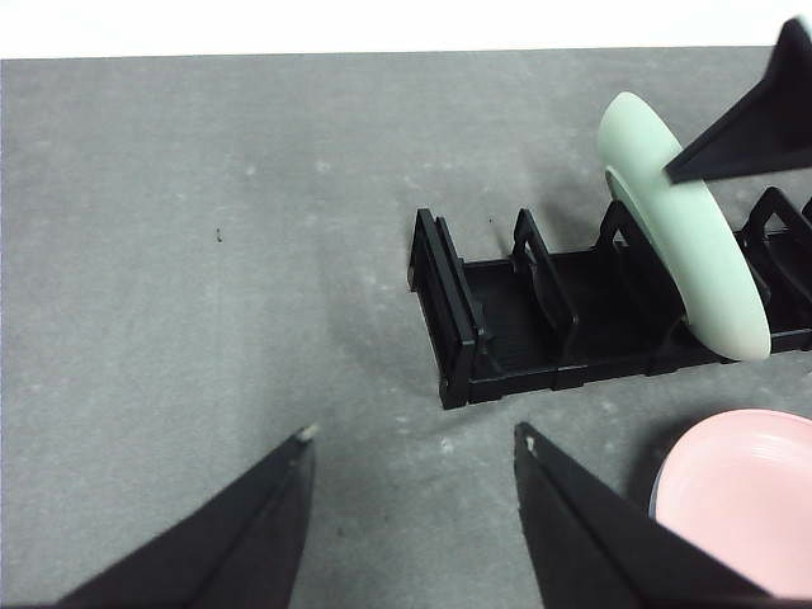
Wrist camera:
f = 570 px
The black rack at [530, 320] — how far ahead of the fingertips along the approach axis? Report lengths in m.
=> 0.313 m
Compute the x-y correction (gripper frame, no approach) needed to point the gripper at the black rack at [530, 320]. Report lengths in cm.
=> 8.9 cm right, 9.8 cm down
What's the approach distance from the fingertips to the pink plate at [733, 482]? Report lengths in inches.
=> 8.4 in
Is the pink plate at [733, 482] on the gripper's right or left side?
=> Right
